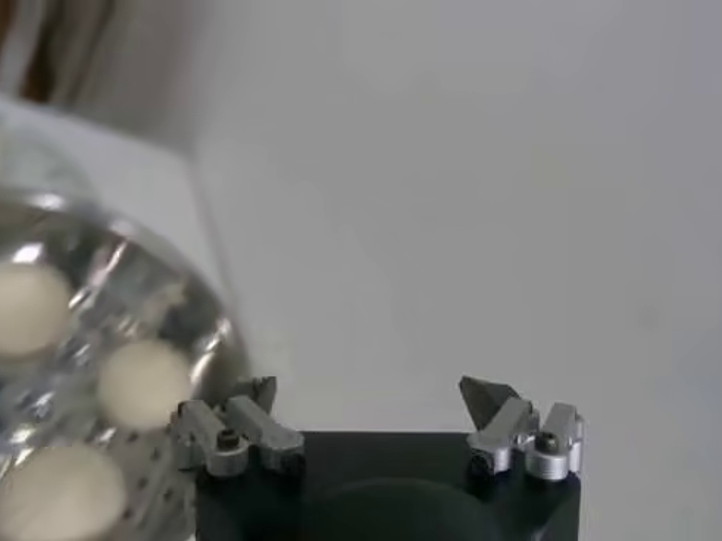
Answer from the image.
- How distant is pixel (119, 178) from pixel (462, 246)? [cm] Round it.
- The real-world distance between pixel (462, 246) and pixel (119, 178) is approximately 52cm.
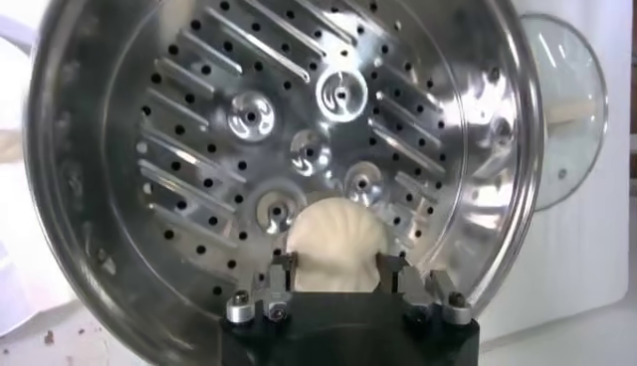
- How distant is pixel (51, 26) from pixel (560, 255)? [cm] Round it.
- The real-world distance between pixel (560, 255) and pixel (51, 26) is approximately 67cm.
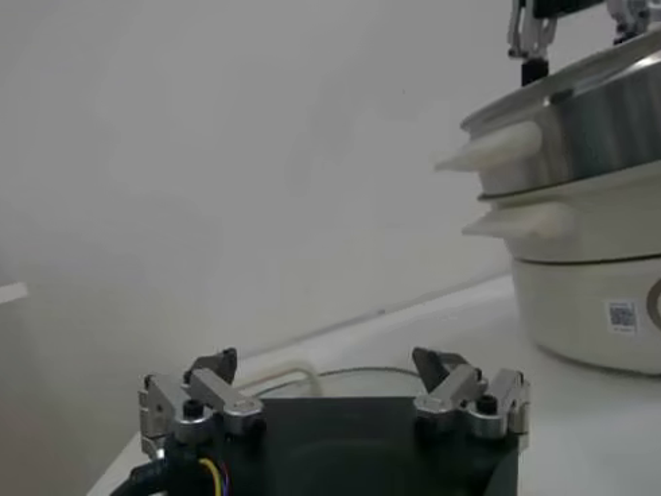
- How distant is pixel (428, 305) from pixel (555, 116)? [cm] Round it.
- The real-world distance between pixel (555, 116) and pixel (428, 305) is approximately 42cm.
